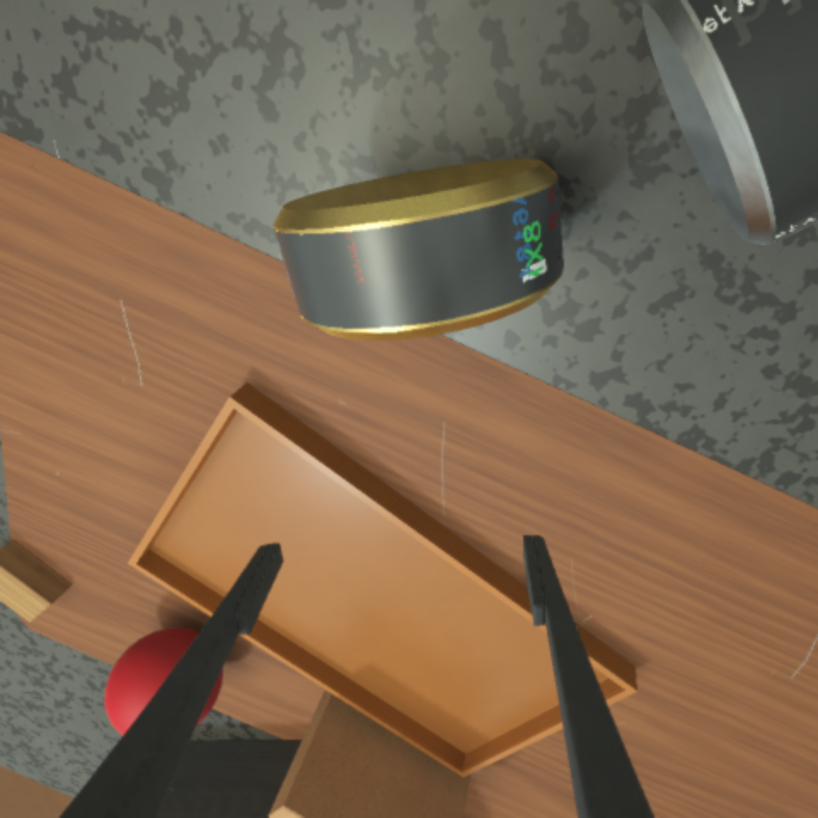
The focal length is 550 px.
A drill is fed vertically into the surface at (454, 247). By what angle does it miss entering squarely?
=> 27 degrees
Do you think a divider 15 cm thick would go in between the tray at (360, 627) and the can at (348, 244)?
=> No
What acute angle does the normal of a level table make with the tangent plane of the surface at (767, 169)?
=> 74 degrees
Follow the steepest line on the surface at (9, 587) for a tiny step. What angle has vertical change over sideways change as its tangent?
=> 1 degree
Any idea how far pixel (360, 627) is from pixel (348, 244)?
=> 27 cm
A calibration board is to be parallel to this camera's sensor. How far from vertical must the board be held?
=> 56 degrees
